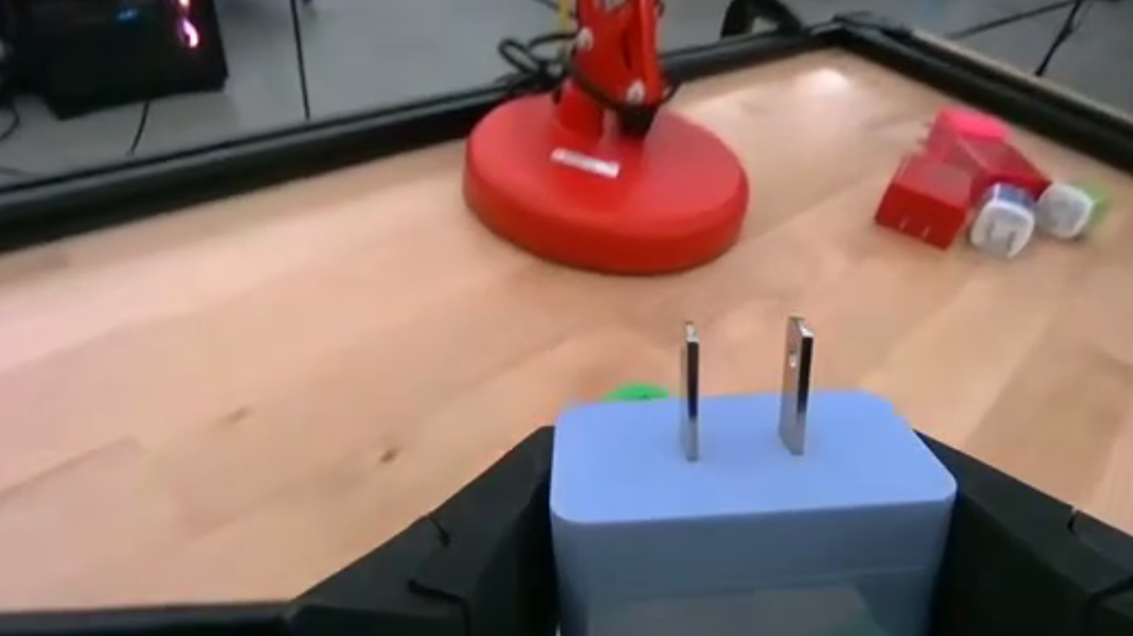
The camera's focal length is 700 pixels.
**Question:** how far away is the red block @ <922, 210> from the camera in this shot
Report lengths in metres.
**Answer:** roughly 0.388 m

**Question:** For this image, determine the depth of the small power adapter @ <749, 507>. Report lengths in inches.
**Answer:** roughly 3.0 in

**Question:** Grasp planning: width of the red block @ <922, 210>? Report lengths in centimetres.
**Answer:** roughly 4.5 cm

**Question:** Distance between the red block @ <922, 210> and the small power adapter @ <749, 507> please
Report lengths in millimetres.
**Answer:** roughly 351 mm

